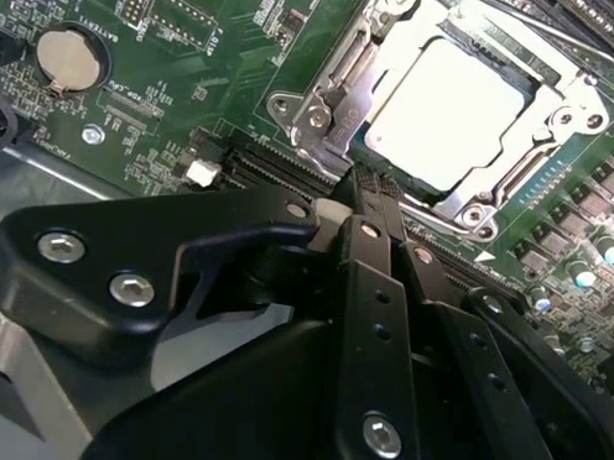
Prompt: Give me the depth of the spot at pixel (92, 153).
Response: It's roughly 18.5 cm from the lens.

Prompt: Depth estimate for the spot at pixel (551, 262), please.
Response: Estimated at 19.8 cm.

Prompt: From this vantage point, how far off is the spot at pixel (98, 139)?
Response: Maybe 18.0 cm.

Prompt: distance from camera to the spot at pixel (254, 239)?
Response: That's 9.9 cm.

Prompt: Would the spot at pixel (134, 51) be more than 9 cm from the camera in this shot? Reply YES or NO.
Response: YES

Prompt: Along the viewing direction, how far away is the spot at pixel (140, 396)?
Response: About 6.9 cm from the camera.

